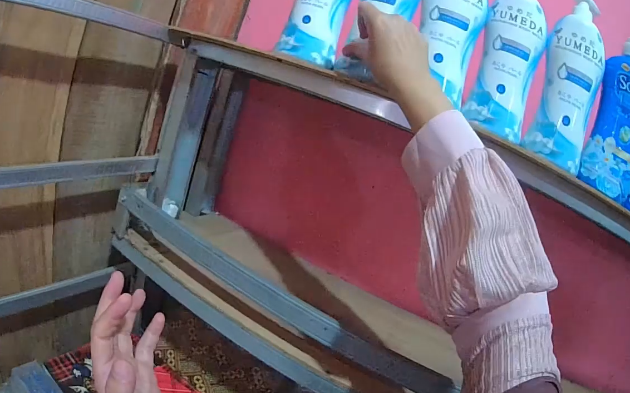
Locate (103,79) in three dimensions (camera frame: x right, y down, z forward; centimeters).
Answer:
(-37.7, -21.2, 50.5)

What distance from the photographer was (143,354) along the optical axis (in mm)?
256

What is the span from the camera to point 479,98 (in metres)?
0.396

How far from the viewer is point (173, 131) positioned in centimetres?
58.2

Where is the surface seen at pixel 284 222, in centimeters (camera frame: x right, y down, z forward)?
(-6.6, 5.7, 75.6)

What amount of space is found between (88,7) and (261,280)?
0.442 meters

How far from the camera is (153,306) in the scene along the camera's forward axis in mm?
736

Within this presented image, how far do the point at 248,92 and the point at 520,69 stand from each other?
57.0 centimetres

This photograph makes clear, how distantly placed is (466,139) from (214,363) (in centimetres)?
66.5

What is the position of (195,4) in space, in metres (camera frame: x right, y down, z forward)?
(-0.238, -0.401, 0.597)

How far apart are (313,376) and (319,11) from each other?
19.29 inches

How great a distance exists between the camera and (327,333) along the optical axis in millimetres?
389

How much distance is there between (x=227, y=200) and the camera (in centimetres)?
81.4

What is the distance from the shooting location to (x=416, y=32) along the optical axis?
1.094 feet

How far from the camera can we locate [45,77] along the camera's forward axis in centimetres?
38.5

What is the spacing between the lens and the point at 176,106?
1.880ft

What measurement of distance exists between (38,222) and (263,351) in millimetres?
471

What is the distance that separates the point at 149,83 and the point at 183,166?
0.615 feet
